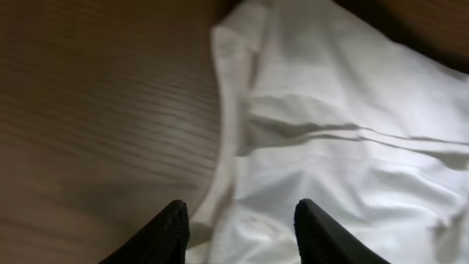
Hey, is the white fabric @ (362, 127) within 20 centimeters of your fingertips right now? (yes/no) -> yes
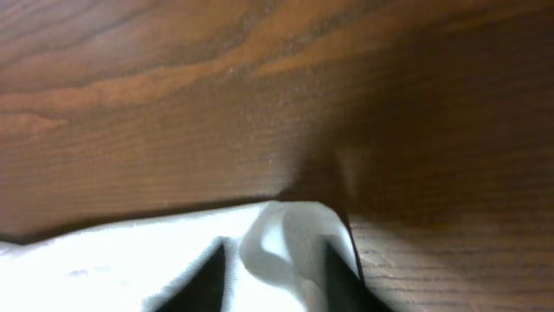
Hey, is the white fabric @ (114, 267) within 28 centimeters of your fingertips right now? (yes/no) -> yes
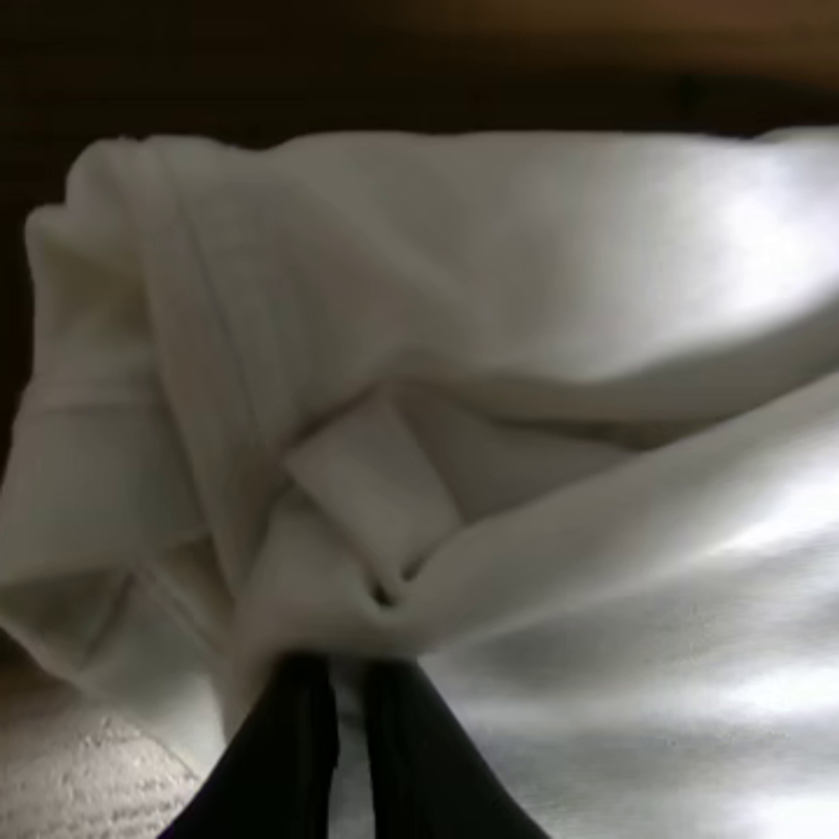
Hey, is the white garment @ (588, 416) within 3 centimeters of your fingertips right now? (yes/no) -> no
